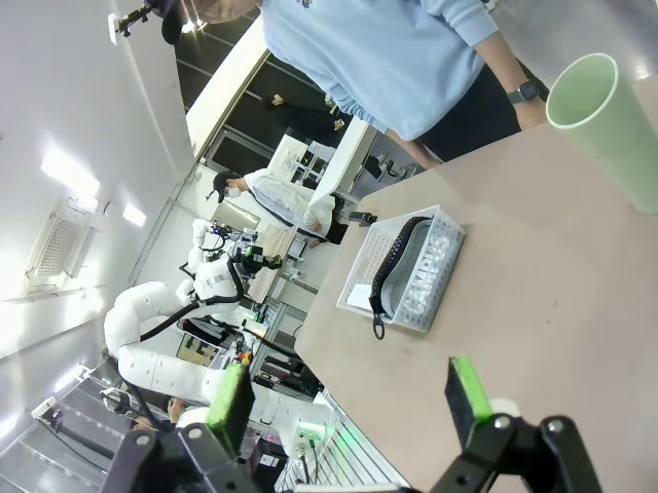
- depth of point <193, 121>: 195.0 in.
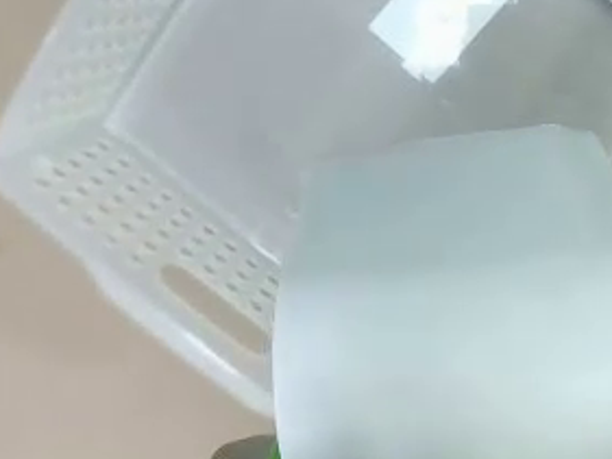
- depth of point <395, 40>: 12.2 in.
